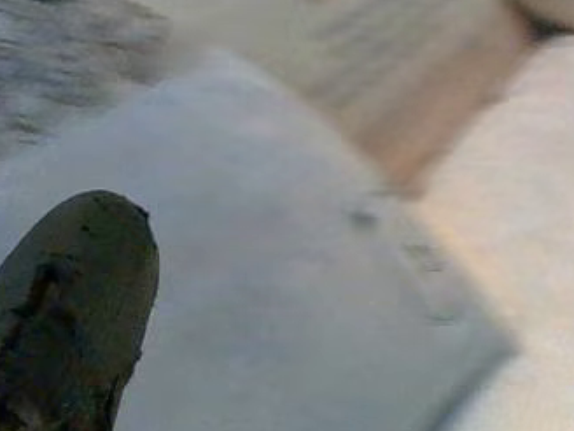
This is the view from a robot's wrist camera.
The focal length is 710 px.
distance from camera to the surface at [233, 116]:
350 millimeters
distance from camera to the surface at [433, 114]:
740 millimeters
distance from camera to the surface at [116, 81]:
442 millimeters
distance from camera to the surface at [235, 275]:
303 millimeters
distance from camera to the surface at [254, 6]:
546 millimeters
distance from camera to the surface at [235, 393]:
286 millimeters
